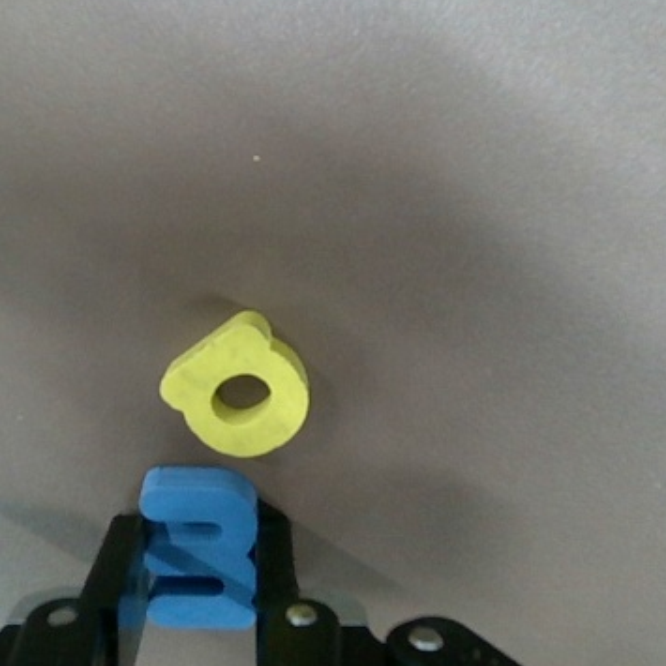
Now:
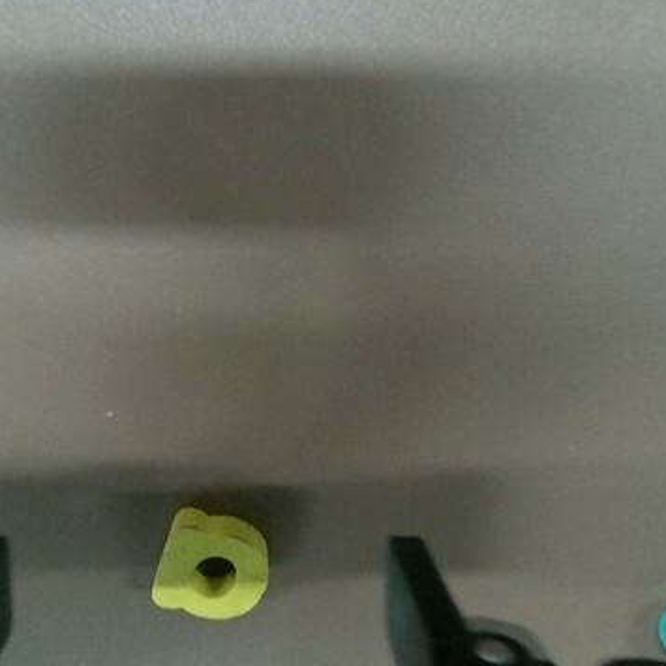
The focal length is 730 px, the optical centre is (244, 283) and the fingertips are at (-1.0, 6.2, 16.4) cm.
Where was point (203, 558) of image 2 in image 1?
[245, 372]
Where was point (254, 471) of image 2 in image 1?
[341, 308]
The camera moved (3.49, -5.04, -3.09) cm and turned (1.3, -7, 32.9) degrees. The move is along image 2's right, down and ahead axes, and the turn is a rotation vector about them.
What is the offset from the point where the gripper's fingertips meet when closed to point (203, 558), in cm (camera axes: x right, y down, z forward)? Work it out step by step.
Match in image 1: (245, 372)
Lens distortion: small
Without the rotation = (245, 372) rotated by (-1.3, 7, -32.9) degrees = (384, 349)
Parallax in y = 349 - 558 = -209 px
Pixels from centre = 349 - 283 = 66 px
Depth = (focal length × move down - pixels from centre × move ahead) / parallax = (730 × (-5.04) - 66 × (-3.09)) / (-209) = (-3679.2 - (-203.94)) / (-209) = -3475.26 / (-209) = 16.6 cm
Right of the camera = (x - centre x) × depth / focal length = (203 - 244) × 16.6 / 730 = -0.9 cm
Down from the camera = (y - centre y) × depth / focal length = (558 - 283) × 16.6 / 730 = 6.3 cm
Offset = (right, down, depth) - fingertips = (-0.9, 6.3, 16.6) - (-1.0, 6.2, 16.4) = (0.1, 0.1, 0.2) cm
Would closing now pinch that exact spot? yes
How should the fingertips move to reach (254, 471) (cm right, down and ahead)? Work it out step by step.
Match in image 1: (341, 308)
Lens distortion: small
Without the rotation = (341, 308) rotated by (-1.3, 7, -32.9) degrees = (432, 241)
Parallax in y = 241 - 471 = -230 px
Pixels from centre = 241 - 283 = -42 px
Depth = (focal length × move down - pixels from centre × move ahead) / parallax = (730 × (-5.04) - (-42) × (-3.09)) / (-230) = (-3679.2 - 129.78) / (-230) = -3808.98 / (-230) = 16.6 cm
Right of the camera = (x - centre x) × depth / focal length = (254 - 244) × 16.6 / 730 = 0.2 cm
Down from the camera = (y - centre y) × depth / focal length = (471 - 283) × 16.6 / 730 = 4.3 cm
Offset = (right, down, depth) - fingertips = (0.2, 4.3, 16.6) - (-1.0, 6.2, 16.4) = (1.2, -1.9, 0.2) cm
Would closing now pinch that exact spot? no
